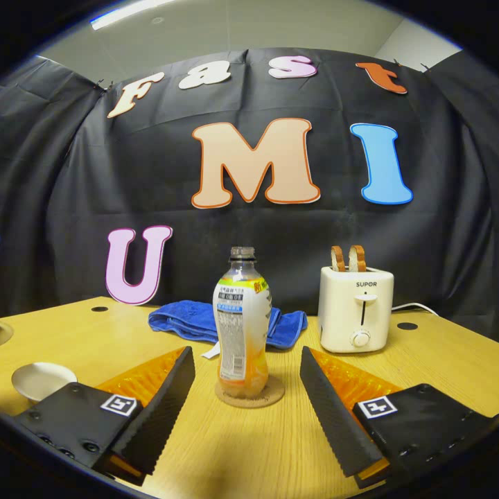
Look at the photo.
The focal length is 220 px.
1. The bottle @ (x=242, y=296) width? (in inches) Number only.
2.2
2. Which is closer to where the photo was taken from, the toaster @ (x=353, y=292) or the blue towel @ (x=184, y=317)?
toaster
